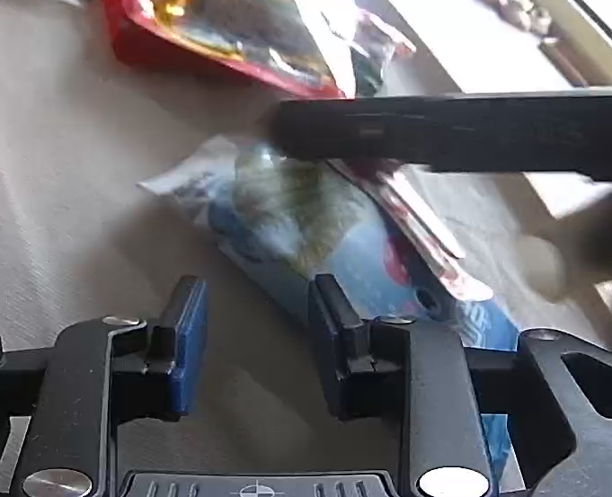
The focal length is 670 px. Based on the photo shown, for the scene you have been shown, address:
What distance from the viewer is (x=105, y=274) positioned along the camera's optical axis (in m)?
0.187

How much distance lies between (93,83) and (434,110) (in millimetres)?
135

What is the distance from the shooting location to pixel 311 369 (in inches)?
8.16

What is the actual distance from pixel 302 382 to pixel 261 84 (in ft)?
0.443

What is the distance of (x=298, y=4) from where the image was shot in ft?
0.920

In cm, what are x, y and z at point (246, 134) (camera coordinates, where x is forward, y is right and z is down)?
(25.6, -2.3, -4.4)

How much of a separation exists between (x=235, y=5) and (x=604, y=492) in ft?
0.834

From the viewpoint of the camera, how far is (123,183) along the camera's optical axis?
0.210 metres

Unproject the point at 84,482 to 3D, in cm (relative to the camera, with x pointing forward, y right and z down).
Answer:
(6.6, -2.3, 2.5)

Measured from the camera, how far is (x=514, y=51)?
2.263 meters

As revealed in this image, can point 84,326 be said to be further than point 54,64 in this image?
No

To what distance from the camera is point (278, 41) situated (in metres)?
0.267

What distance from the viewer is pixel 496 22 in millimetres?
2378

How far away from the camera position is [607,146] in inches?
5.34

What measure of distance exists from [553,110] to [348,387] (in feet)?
0.240

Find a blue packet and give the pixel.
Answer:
[324, 227]
